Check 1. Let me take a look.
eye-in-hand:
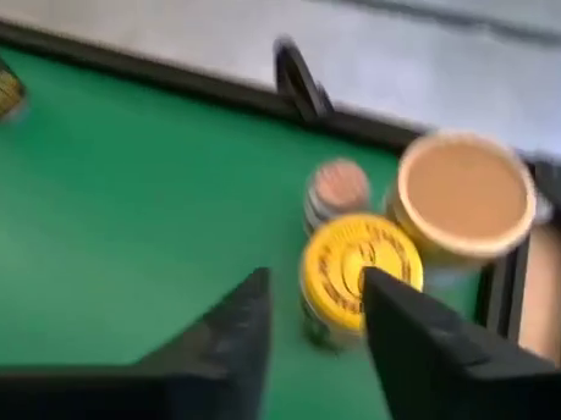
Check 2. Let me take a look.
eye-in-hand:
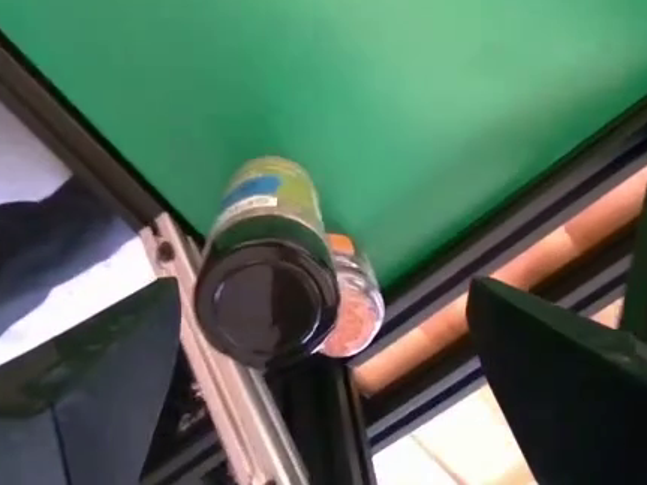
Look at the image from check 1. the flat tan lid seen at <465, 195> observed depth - 7.0 in
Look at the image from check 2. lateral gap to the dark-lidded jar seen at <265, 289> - left by 0.7 in
